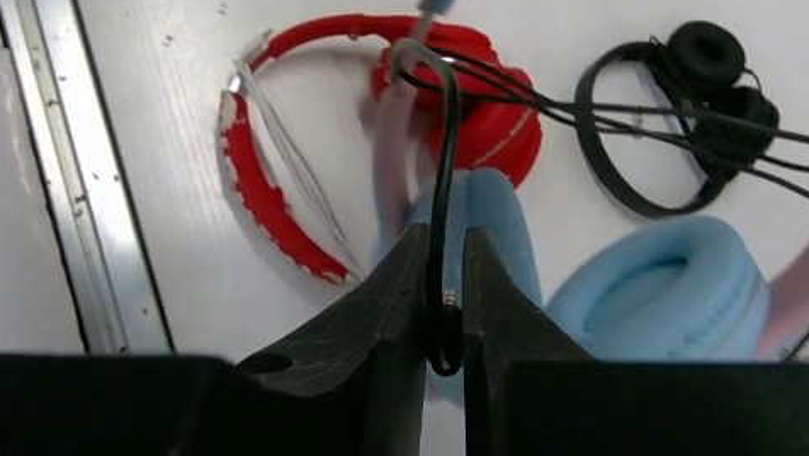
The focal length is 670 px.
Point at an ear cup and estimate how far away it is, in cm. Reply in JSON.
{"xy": [675, 291], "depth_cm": 22.9}
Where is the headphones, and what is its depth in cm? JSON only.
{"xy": [498, 135], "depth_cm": 42.2}
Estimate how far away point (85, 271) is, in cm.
38.1
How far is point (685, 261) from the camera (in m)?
0.242
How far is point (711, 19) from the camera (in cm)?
63.4
